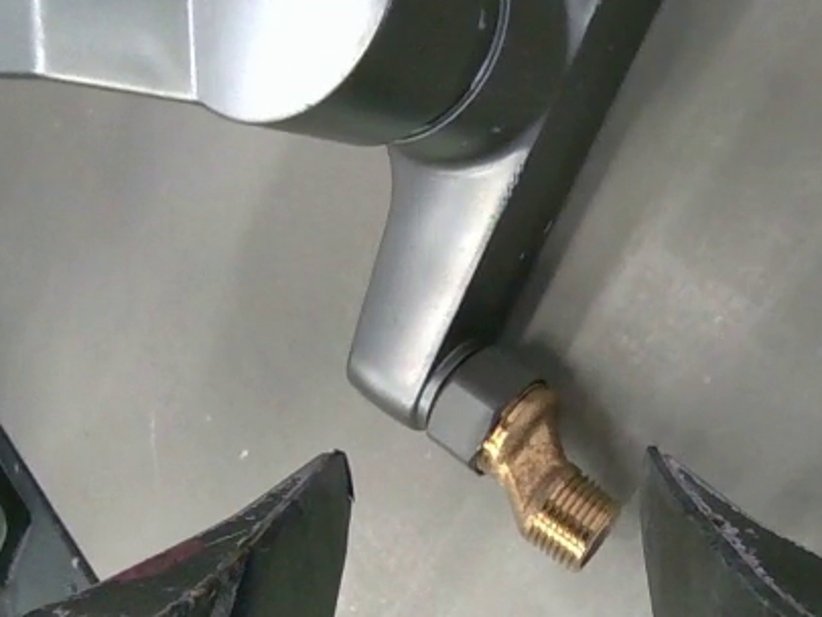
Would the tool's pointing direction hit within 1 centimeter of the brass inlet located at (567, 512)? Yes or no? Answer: No
